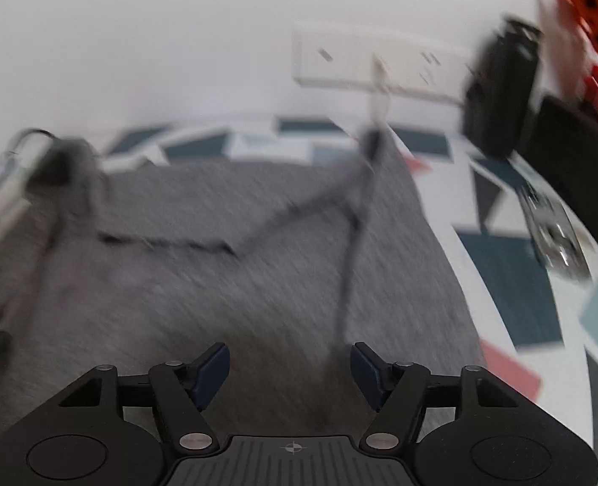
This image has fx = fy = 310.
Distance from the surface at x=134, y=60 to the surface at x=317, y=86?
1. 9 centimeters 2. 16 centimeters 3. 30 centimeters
3

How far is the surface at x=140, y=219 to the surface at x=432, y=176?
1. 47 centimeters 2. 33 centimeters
2

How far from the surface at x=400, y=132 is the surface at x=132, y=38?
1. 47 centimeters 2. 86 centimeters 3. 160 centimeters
1

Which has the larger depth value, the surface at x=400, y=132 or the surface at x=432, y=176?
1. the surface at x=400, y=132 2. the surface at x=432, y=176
1

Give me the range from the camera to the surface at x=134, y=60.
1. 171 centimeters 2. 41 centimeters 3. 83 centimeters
2

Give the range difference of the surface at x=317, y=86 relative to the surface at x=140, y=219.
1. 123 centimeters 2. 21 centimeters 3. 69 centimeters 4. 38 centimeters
2

